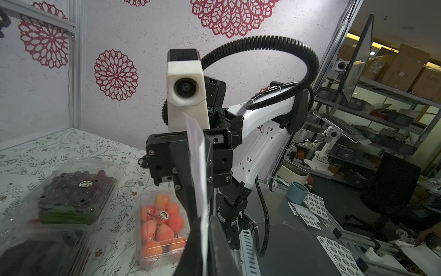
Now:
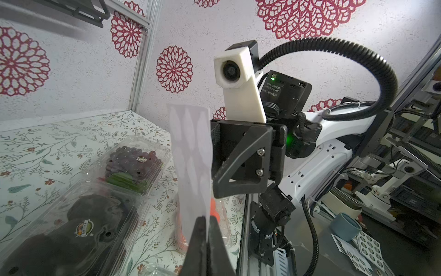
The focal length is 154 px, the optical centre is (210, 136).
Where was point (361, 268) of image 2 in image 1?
[311, 223]
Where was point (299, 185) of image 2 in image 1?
[249, 170]
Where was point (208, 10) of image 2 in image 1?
[142, 9]
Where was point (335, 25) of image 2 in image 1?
[262, 19]
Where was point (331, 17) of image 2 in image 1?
[257, 12]
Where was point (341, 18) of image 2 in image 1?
[265, 12]
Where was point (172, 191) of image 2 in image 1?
[131, 208]
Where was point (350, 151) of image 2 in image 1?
[284, 129]
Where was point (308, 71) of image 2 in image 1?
[246, 63]
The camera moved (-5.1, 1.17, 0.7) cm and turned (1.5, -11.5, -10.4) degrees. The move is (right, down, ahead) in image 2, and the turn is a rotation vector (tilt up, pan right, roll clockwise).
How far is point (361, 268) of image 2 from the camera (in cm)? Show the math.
Match in image 1: (311, 223)
Lens distortion: small, but non-square pixels can throw off triangulation
Depth by eye ≈ 51.9 cm
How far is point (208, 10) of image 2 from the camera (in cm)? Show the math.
Match in image 1: (142, 9)
Lens distortion: small, but non-square pixels can throw off triangulation
Depth by eye ≈ 66.6 cm
